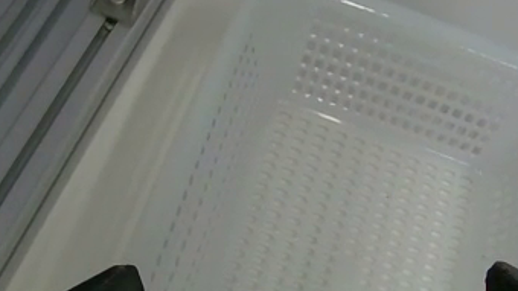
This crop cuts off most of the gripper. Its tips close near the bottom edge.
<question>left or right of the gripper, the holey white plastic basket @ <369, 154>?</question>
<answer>It's right for the holey white plastic basket @ <369, 154>.</answer>
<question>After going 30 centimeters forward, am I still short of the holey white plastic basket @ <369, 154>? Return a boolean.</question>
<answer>False</answer>
